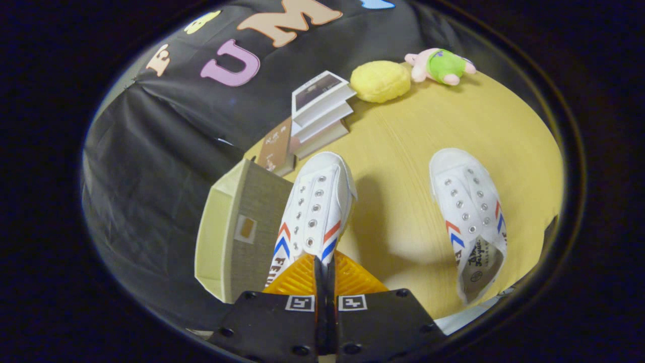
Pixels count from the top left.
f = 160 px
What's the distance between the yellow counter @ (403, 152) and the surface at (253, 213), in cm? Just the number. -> 28.8
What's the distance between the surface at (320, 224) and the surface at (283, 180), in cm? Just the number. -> 20.3
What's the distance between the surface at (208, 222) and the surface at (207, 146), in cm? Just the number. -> 78.1
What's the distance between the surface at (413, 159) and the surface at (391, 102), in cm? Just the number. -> 21.3
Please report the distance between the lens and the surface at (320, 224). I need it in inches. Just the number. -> 5.3
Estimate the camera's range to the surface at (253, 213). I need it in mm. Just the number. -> 229
